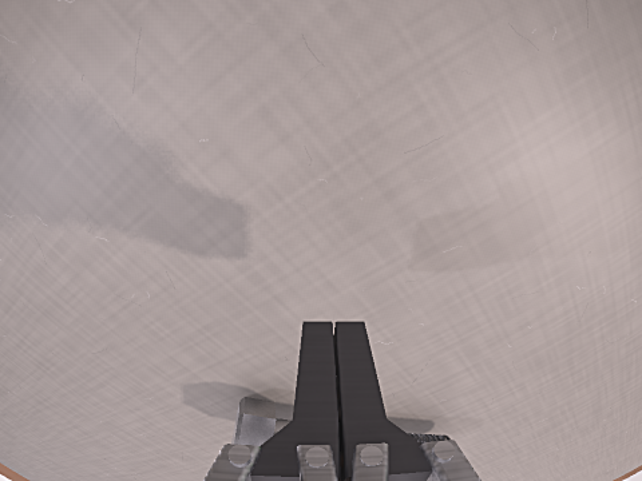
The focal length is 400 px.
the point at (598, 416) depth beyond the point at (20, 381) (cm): 3.1
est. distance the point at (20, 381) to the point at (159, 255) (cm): 17.0
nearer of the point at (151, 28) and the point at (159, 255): point at (151, 28)
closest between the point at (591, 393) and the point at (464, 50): point at (464, 50)
